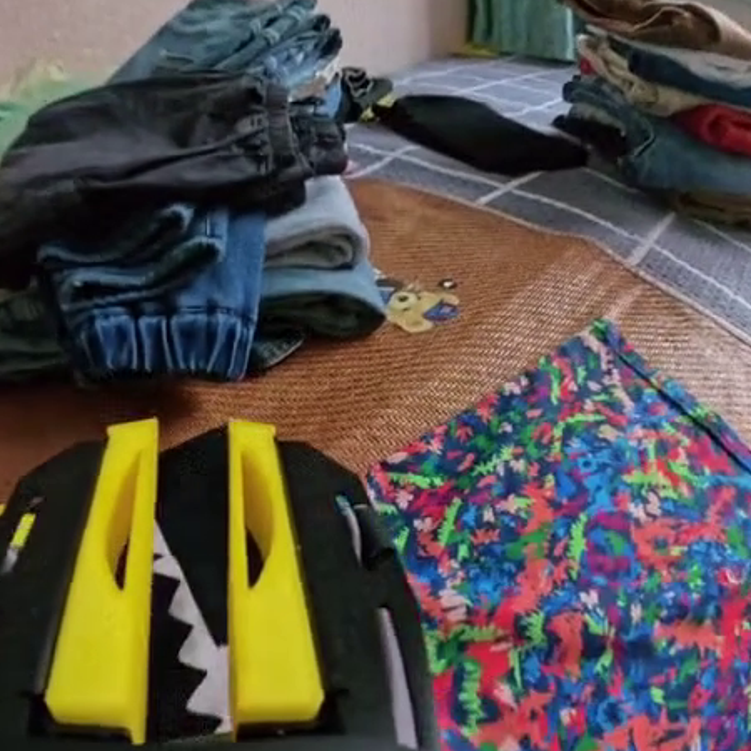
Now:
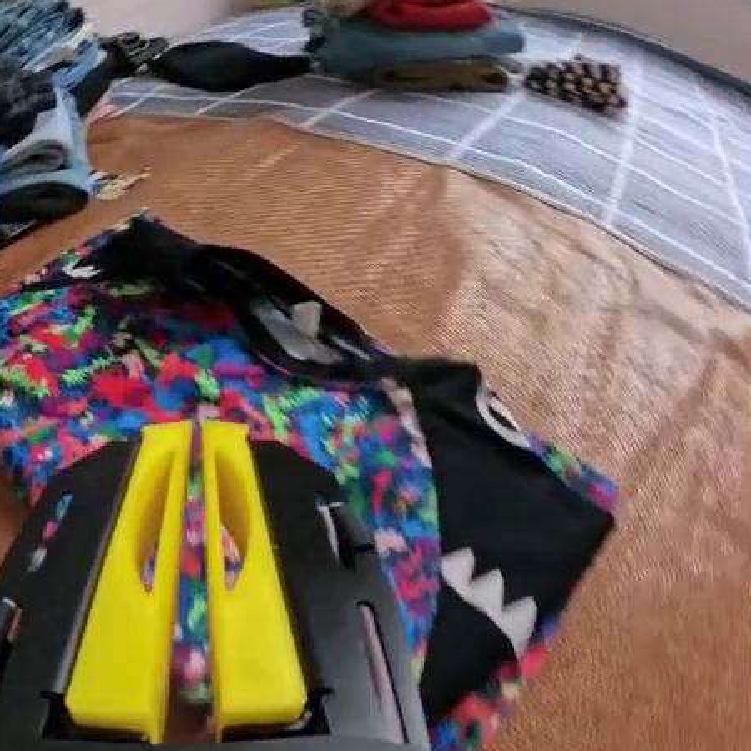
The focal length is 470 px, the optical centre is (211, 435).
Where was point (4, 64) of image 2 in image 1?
[266, 91]
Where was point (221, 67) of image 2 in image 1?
[487, 138]
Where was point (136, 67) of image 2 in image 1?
[361, 111]
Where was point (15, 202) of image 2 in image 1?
[280, 311]
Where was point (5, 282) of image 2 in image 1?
hidden
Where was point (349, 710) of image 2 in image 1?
on the gripper
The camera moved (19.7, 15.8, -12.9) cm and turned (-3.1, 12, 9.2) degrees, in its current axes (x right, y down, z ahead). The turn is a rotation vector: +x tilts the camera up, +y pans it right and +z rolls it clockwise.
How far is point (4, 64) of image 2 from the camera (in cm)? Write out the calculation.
In image 1: (266, 91)
Lens distortion: too large to triangulate
Depth ≈ 46.9 cm
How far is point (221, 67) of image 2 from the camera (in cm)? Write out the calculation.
In image 1: (487, 138)
Lens distortion: too large to triangulate
Depth ≈ 75.1 cm
